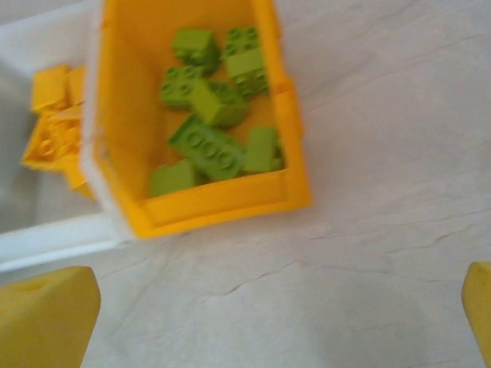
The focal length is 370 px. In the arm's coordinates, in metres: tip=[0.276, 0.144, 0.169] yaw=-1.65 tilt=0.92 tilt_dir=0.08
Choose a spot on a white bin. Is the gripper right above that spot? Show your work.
White bin: pixel (18, 239)
Spot straight below the gripper: (329, 304)
Offset right in the picture ≈ -0.205 m
Offset up in the picture ≈ 0.042 m
Picture right, in the arm's axes = (cos(yaw), sin(yaw)) = (cos(-1.65), sin(-1.65)) = (-0.079, -0.997)
Picture up, in the arm's axes = (-sin(yaw), cos(yaw)) = (0.997, -0.079)
Move = offset right × picture right + offset up × picture up = -0.205 × (-0.079, -0.997) + 0.042 × (0.997, -0.079) = (0.058, 0.201) m
New position = tip + move = (0.276, 0.144) + (0.058, 0.201) = (0.334, 0.345) m
Length of the move = √(0.058² + 0.201²) = 0.209 m
Lined up (within 0.02 m)? 0.209 ≥ 0.02, so no
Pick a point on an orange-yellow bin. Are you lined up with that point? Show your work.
Orange-yellow bin: pixel (218, 202)
Spot straight below the gripper: (329, 304)
Offset right in the picture ≈ -0.063 m
Offset up in the picture ≈ 0.059 m
Picture right, in the arm's axes = (cos(yaw), sin(yaw)) = (cos(-1.65), sin(-1.65)) = (-0.079, -0.997)
Picture up, in the arm's axes = (-sin(yaw), cos(yaw)) = (0.997, -0.079)
Move = offset right × picture right + offset up × picture up = -0.063 × (-0.079, -0.997) + 0.059 × (0.997, -0.079) = (0.064, 0.058) m
New position = tip + move = (0.276, 0.144) + (0.064, 0.058) = (0.340, 0.202) m
Length of the move = √(0.064² + 0.058²) = 0.086 m
Lined up (within 0.02 m)? 0.086 ≥ 0.02, so no
